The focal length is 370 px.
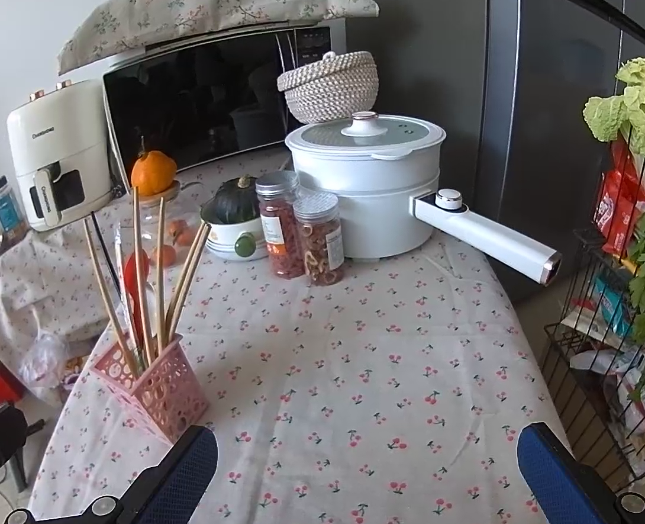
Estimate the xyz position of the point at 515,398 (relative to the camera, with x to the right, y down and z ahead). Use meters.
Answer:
(0.196, 0.135, 0.316)

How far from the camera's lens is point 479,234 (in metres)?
0.41

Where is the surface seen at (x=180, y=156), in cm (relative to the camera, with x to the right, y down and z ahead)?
(-28.1, -21.6, 66.5)

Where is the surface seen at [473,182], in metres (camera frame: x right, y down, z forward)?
(0.293, -0.167, 0.672)

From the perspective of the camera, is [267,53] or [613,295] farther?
[267,53]

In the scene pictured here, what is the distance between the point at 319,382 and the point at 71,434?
0.33m

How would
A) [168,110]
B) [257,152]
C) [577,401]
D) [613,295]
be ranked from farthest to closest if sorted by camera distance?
1. [257,152]
2. [168,110]
3. [577,401]
4. [613,295]

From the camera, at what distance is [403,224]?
0.50m

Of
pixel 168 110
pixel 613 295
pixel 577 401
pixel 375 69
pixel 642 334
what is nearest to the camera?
pixel 642 334

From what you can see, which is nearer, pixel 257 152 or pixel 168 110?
pixel 168 110

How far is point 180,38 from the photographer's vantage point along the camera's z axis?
0.54 m

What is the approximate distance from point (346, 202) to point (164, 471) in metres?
0.43

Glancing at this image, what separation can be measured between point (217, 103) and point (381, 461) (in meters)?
0.66

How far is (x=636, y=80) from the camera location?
0.748 ft

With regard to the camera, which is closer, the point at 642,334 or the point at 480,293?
the point at 642,334

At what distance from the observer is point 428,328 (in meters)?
0.42

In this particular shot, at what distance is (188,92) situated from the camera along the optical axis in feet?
1.99

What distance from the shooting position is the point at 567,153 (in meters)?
0.64

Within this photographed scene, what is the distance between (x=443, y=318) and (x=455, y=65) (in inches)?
19.80

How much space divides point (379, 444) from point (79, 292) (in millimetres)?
725

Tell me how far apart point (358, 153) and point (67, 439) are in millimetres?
506

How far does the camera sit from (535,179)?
2.061 feet

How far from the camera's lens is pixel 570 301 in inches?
19.49
